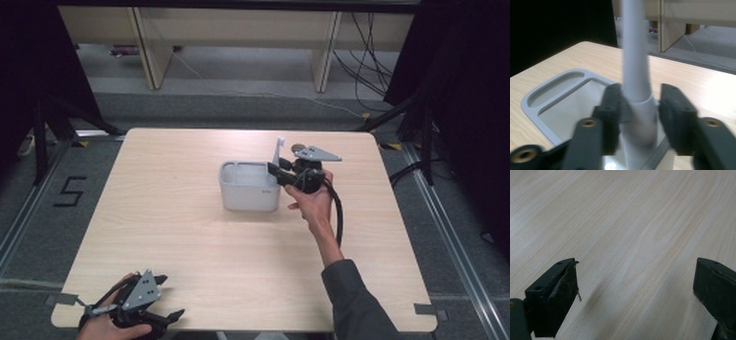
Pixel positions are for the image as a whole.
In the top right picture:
Out of the spot at pixel (607, 117) and the spot at pixel (695, 68), which one is the farther away? -> spot at pixel (695, 68)
The spot at pixel (609, 151) is how far from the stick at (635, 63) in centimeters? A rough figure will do. Digits only. -> 4
The spot at pixel (559, 43) vs the spot at pixel (609, 151): is the first one nearer the camera? -> no
What distance is the stick at (635, 63) from the camera at in centimeters? A rough figure will do. Digits only. -> 8
I want the one farther from the camera, the spot at pixel (611, 32) or the spot at pixel (510, 71). -> spot at pixel (611, 32)
Please report the distance between the lens and the spot at pixel (680, 137). Use centimeters. A rough figure will do. Digits only. -> 7
